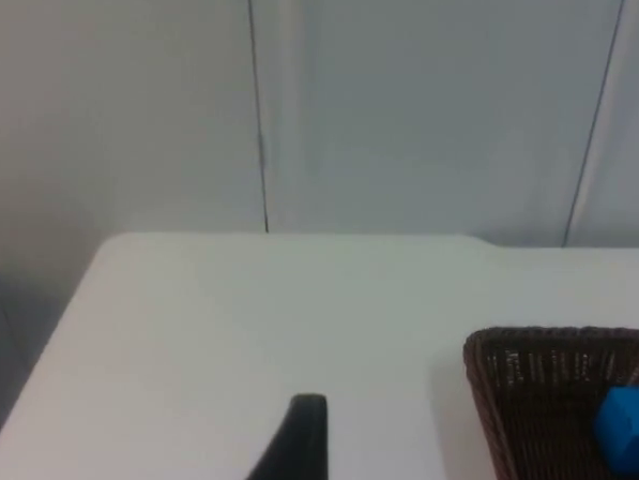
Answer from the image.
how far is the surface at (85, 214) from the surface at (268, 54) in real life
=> Approximately 12.7 inches
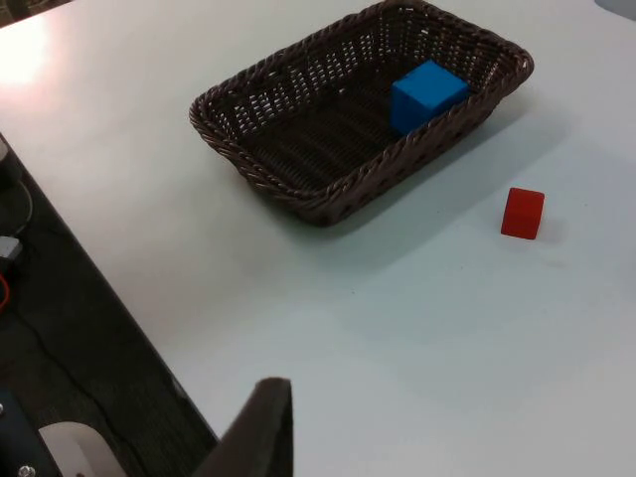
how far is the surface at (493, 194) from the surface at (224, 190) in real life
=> Approximately 9.9 inches
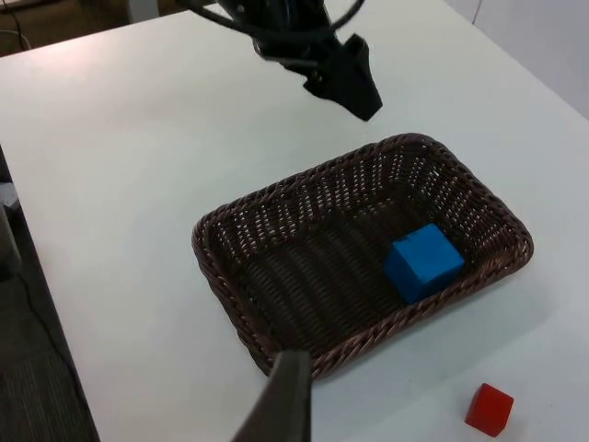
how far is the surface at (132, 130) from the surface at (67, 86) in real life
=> Approximately 4.8 inches
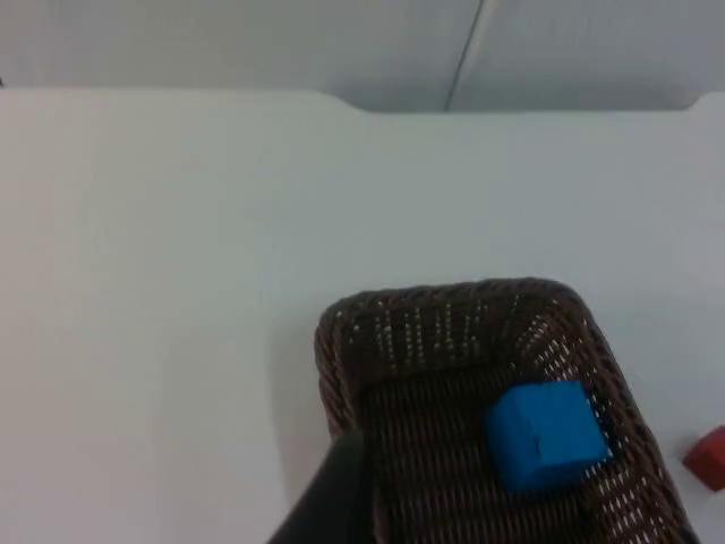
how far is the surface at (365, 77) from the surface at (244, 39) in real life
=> Approximately 4.7 inches
